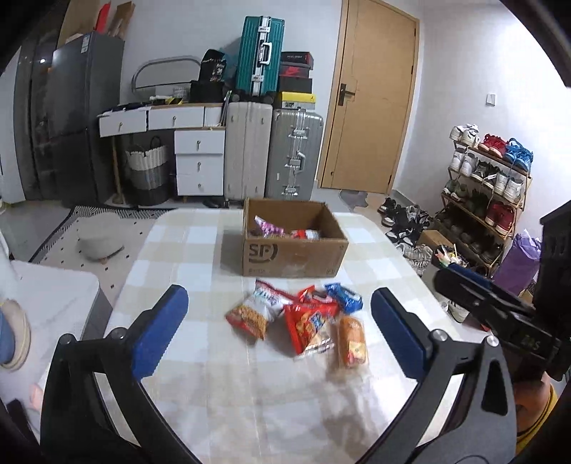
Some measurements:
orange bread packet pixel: (x=352, y=341)
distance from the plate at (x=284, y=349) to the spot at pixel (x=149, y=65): Not in this picture
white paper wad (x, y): Not in frame
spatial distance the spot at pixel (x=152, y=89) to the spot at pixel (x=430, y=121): 309.7 centimeters
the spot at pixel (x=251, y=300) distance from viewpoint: 38.3 centimeters
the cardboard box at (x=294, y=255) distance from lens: 46.3 centimeters
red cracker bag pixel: (x=309, y=326)
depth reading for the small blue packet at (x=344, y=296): 42.6 centimeters
